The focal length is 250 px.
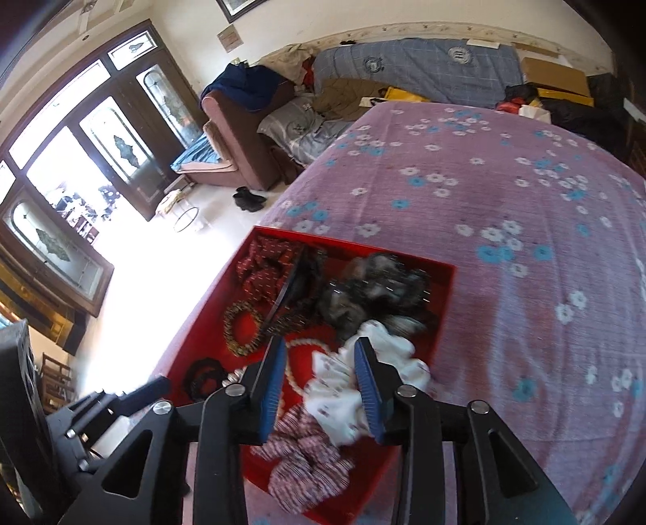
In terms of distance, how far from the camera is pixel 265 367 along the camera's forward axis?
9.3 centimetres

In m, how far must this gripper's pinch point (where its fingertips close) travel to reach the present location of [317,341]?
0.100

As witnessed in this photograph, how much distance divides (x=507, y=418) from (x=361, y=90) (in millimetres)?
1714

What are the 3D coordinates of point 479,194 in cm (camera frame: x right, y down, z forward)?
(21.2, -11.2, 26.5)

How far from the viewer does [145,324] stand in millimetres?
1591

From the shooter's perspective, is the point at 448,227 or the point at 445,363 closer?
the point at 445,363

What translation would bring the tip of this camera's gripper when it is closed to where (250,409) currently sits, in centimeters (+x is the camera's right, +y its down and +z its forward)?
(-2.4, 0.7, -5.7)

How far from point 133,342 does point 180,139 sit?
2.757m

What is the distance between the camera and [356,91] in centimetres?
124.5

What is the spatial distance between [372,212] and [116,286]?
3013 millimetres

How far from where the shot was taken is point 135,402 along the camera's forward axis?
136mm

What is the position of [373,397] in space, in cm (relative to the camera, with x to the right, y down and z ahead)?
(2.0, 4.3, 8.1)

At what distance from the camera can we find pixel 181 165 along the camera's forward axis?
2247mm

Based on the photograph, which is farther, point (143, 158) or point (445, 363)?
point (143, 158)

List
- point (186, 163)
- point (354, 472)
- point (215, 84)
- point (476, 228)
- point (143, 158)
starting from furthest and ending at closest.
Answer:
point (143, 158)
point (186, 163)
point (215, 84)
point (476, 228)
point (354, 472)

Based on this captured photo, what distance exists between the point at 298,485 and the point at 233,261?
0.786 feet

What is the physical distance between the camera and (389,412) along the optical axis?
0.236 feet

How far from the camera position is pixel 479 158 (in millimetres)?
301

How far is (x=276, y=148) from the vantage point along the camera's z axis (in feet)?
5.100

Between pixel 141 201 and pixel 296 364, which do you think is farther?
pixel 141 201

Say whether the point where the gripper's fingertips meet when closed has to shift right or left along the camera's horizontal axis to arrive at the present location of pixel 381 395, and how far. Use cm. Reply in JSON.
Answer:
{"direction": "right", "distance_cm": 2.1}

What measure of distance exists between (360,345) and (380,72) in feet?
5.613

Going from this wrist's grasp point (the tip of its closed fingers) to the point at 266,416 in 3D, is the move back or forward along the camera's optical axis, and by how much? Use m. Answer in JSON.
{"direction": "back", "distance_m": 0.055}

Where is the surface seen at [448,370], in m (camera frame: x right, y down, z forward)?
(0.109, 0.077, 0.179)

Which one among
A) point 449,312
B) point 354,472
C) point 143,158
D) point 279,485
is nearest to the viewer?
point 279,485

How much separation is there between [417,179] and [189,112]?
12.183 ft

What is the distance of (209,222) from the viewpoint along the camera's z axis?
6.578 ft
